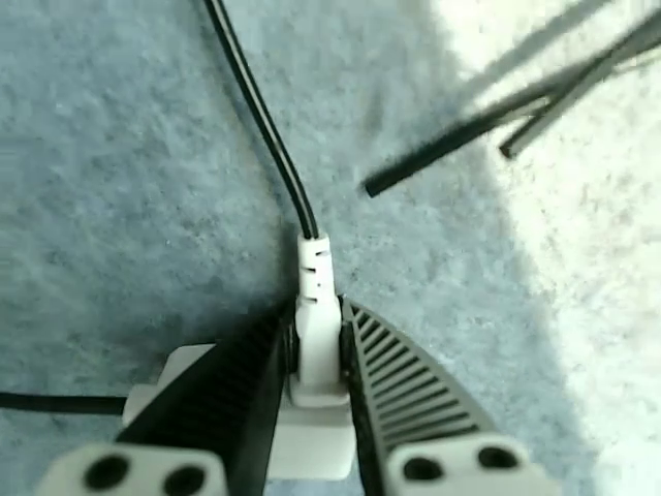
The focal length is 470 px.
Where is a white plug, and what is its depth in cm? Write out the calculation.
Position in the image: (317, 386)
Endpoints: (294, 322), (339, 318)
Size in pixels = √((339 - 294)² + (322 - 318)²) = 45 px
Actual size ≈ 1.2 cm
Distance from the camera = focal length · actual size / size in pixels = 470 · 1.2 / 45 = 12.5 cm
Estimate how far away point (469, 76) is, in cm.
11.3
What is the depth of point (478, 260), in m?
0.135
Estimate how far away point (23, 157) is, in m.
0.111
